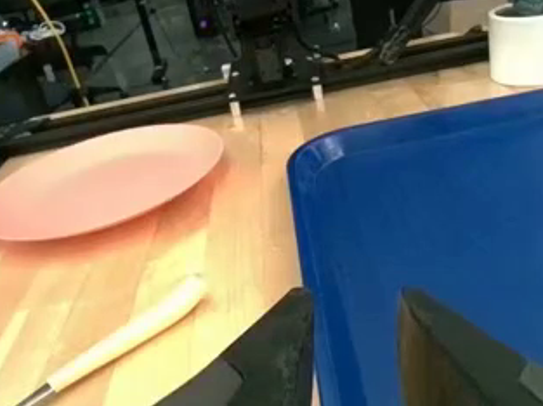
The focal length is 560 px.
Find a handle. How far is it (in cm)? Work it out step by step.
Pixel: (167, 313)
Opposite edges: (55, 390), (205, 283)
Size in the image = √((205 − 55)² + (390 − 283)²) = 184 px
True size ≈ 10.9 cm
Depth = focal length × true size / size in the image = 560 × 10.9 / 184 = 33.2 cm
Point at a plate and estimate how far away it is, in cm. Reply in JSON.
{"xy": [120, 172], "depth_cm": 61.7}
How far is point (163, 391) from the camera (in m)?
0.315
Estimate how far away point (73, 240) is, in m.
0.495
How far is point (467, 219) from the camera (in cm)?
41.1
